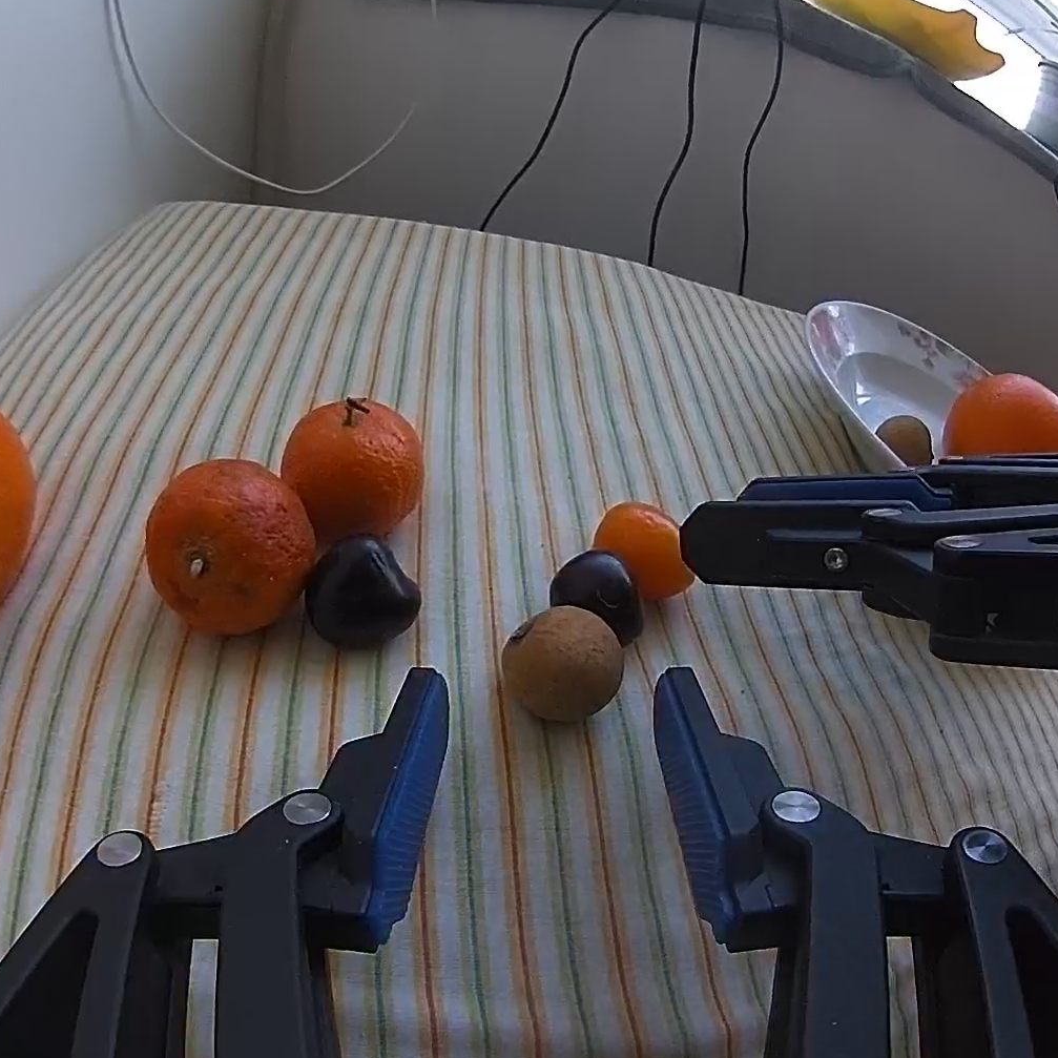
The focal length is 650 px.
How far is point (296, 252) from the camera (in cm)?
25.5
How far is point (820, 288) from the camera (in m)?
0.506
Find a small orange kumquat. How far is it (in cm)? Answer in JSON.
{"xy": [641, 544], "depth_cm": 16.4}
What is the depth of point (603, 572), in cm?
15.1
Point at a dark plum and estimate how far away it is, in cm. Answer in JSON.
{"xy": [597, 588], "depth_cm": 14.9}
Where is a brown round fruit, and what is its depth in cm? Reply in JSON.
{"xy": [562, 665], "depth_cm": 12.9}
